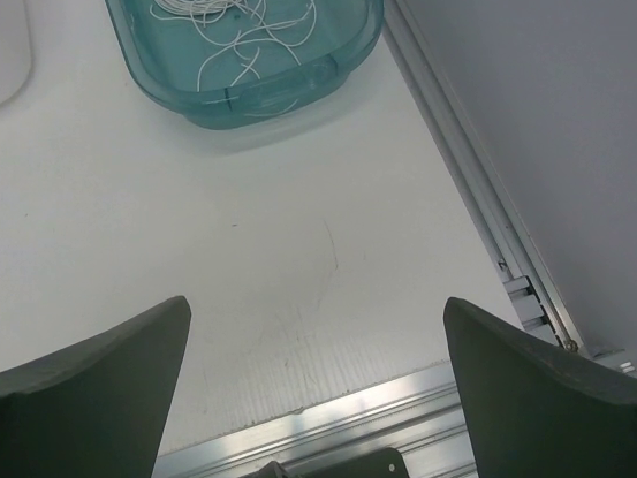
[request] Which side of the fingers is the metal rail at [487, 202] on, and how far over (inches)?
[reply] right 7.0in
[request] How far is the metal rail at [487, 202] in front of your fingers, counting only the direction they point (inches)?
[reply] 9.8in
